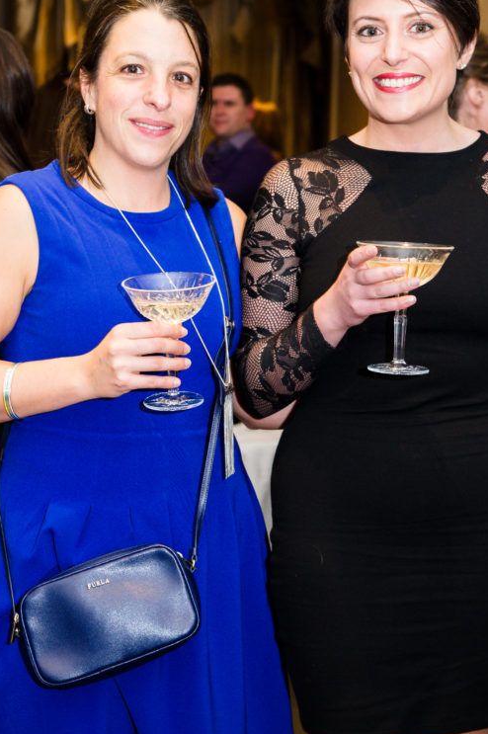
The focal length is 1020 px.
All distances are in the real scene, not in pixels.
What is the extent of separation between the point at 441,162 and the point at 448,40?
0.22 m

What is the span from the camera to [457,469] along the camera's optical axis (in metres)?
1.76

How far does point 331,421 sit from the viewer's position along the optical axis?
178 centimetres

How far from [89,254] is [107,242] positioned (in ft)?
0.15

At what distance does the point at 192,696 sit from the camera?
1.72 metres

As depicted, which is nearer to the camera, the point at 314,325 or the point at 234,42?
the point at 314,325

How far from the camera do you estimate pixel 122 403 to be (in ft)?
5.58

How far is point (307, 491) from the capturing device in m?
1.78

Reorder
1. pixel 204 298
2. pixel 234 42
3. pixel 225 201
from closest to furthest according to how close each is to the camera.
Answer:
pixel 204 298
pixel 225 201
pixel 234 42

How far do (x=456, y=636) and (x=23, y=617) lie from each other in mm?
749

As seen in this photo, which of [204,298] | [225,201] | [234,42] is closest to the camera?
[204,298]

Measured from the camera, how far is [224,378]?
5.84ft

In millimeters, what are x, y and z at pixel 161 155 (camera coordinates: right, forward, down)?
(-140, 1722, -359)

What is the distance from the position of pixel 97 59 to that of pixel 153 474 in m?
0.72

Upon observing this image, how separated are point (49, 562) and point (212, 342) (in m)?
0.46

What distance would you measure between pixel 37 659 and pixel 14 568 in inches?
6.1

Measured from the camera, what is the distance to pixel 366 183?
1820 mm

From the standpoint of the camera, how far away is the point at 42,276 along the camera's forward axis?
1645 mm

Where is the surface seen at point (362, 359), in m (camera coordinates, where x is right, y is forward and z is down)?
(0.21, 1.78, -0.01)

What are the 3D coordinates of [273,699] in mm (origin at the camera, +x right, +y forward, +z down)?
(52, 1838, 589)

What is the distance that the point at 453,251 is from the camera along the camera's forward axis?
1.77 m

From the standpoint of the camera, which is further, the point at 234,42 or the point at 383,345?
the point at 234,42

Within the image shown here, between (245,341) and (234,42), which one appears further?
(234,42)
